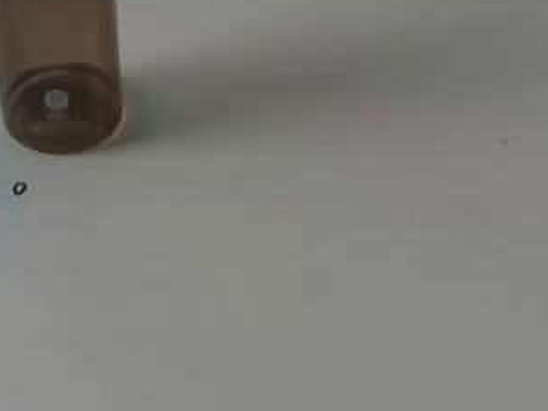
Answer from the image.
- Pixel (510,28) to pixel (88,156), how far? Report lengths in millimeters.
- About 258 mm
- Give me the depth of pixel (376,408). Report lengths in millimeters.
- About 457 mm
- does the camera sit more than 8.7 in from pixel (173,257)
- Yes
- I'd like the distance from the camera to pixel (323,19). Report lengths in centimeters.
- About 66.0 cm
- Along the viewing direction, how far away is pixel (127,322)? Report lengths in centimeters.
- About 48.1 cm
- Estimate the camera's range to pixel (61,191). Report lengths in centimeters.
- About 53.8 cm
